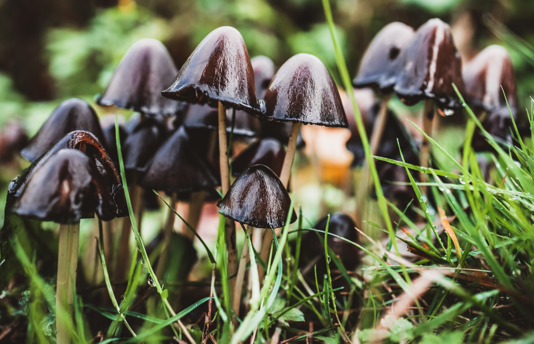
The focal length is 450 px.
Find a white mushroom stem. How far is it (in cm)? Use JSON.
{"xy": [290, 154], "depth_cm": 15.2}
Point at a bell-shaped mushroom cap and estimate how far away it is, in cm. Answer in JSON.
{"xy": [66, 190], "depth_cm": 11.1}
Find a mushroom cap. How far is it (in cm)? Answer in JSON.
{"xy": [93, 156], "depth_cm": 12.8}
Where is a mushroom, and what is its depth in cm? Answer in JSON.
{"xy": [219, 90], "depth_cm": 13.1}
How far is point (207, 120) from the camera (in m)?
0.172
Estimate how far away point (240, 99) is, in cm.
13.1
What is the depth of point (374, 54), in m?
0.197
